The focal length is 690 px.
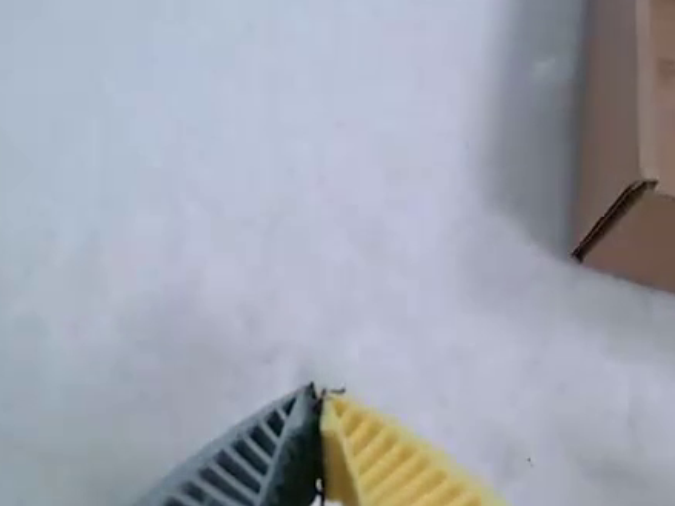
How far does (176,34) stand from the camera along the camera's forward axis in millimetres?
253

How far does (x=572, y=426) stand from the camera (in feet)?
0.637

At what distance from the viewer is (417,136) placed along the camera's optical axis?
244mm

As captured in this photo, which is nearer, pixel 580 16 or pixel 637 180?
pixel 637 180

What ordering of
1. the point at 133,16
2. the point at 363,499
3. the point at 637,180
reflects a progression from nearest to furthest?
the point at 363,499 → the point at 637,180 → the point at 133,16

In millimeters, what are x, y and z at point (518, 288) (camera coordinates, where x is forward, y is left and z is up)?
(216, -57, -11)

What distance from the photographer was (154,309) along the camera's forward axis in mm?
196

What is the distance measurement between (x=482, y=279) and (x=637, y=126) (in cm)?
6.3

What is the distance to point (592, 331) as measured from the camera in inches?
8.33

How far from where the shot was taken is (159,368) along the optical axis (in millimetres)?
188

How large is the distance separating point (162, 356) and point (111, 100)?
0.307 ft

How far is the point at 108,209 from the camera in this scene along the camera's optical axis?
0.211 m

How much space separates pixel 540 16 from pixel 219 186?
0.518 ft

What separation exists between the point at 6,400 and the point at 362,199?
117 mm

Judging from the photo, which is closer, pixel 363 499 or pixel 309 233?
pixel 363 499

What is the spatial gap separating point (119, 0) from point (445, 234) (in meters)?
0.147

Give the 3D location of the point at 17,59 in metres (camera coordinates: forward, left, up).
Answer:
(0.237, 0.106, 0.064)

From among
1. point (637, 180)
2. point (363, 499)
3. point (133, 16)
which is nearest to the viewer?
point (363, 499)

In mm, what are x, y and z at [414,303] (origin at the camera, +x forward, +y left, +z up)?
(208, -23, -15)

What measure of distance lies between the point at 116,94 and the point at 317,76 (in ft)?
0.228

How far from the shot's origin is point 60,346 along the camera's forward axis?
0.187 metres

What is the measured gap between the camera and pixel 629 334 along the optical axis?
0.697 feet

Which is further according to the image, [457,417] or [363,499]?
[457,417]
